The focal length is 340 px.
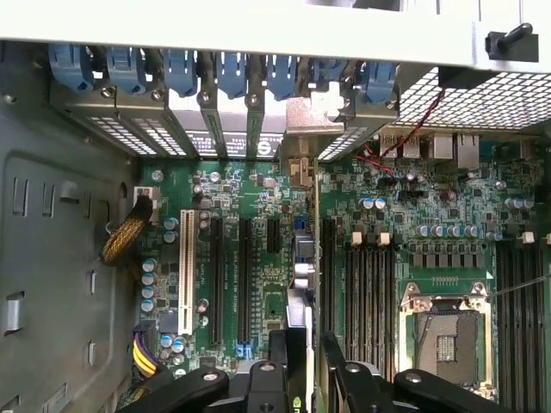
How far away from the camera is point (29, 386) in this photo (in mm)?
131

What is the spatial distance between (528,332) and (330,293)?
16.5 cm

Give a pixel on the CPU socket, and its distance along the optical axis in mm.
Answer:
[442,330], 259 mm

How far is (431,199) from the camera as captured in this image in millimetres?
266

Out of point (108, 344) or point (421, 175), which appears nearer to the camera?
point (108, 344)

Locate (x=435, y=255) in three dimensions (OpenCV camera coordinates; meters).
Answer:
(0.123, 0.034, 0.258)

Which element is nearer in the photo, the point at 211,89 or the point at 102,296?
the point at 211,89

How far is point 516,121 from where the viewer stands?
0.708 feet

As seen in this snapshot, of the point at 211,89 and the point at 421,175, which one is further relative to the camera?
the point at 421,175

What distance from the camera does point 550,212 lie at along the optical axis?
0.899 ft

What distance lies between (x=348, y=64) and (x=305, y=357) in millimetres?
116

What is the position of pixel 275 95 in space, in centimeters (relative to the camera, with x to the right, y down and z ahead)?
(0.0, -4.8, 14.0)

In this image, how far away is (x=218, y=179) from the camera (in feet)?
0.83

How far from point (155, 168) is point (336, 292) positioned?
16.3 centimetres

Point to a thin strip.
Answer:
(317, 258)

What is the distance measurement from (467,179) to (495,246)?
0.194ft

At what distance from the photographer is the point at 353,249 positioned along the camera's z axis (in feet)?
0.84

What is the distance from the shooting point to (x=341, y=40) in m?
0.11

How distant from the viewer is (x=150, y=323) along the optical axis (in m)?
0.23
